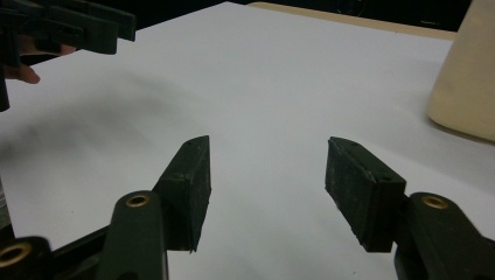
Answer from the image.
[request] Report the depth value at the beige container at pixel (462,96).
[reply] ~190 mm
